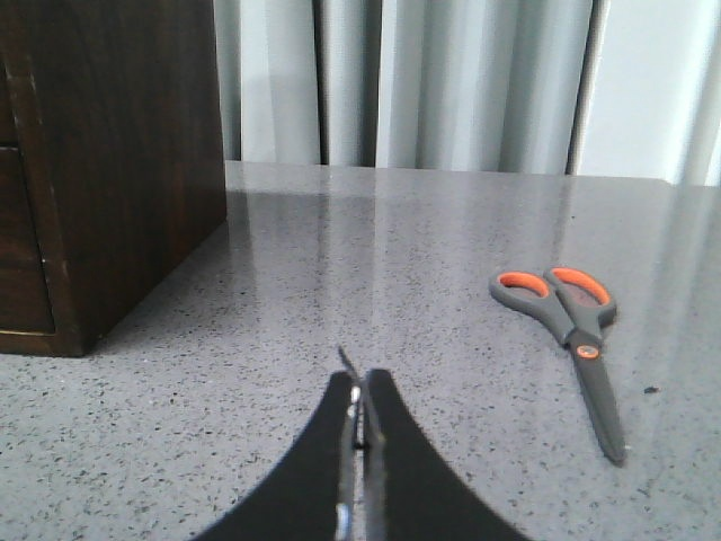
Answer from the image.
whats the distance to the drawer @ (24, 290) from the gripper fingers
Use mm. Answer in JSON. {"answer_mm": 246}
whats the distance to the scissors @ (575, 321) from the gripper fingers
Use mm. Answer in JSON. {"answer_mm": 257}
